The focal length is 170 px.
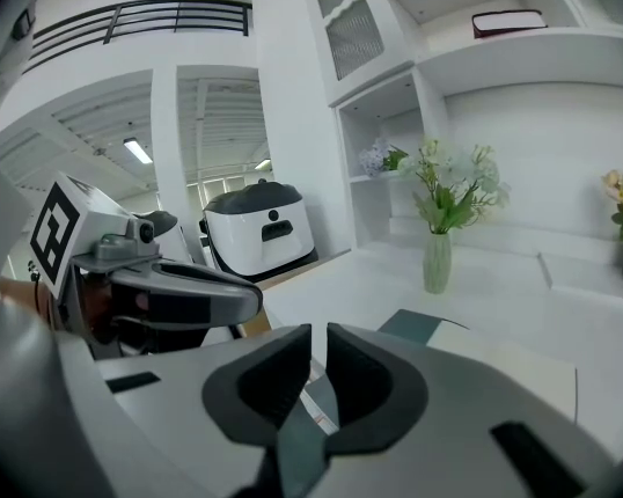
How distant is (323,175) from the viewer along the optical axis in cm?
99.2

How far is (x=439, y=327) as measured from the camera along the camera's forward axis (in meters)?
0.24

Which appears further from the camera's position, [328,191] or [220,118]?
[220,118]

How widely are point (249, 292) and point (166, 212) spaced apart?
893 mm

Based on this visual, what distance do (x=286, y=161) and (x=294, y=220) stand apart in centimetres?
68.4

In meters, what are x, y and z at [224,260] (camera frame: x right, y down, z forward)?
(-0.438, 0.058, 0.833)

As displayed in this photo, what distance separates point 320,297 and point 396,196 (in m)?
0.54

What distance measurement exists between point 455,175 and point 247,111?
332.8cm

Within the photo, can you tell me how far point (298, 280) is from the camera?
49.3 cm

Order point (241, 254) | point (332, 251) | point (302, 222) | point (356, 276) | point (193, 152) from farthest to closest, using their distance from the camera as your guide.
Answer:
point (193, 152) > point (332, 251) > point (302, 222) > point (241, 254) > point (356, 276)

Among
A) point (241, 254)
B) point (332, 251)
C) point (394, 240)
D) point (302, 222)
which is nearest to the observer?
point (394, 240)

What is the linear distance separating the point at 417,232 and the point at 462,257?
0.762ft

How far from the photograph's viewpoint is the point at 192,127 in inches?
86.78

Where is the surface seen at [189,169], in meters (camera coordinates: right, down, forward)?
(-3.011, -1.896, 3.573)

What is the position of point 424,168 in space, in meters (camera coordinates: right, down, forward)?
(0.172, -0.122, 0.222)

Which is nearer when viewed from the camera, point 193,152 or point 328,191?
point 328,191

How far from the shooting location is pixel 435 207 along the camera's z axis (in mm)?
247

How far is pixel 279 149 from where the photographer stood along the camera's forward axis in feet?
4.38

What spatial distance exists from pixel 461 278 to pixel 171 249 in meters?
1.04

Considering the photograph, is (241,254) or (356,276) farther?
(241,254)

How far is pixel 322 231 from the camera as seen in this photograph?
1186 millimetres

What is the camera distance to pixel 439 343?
8.31 inches

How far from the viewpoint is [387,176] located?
0.43 m
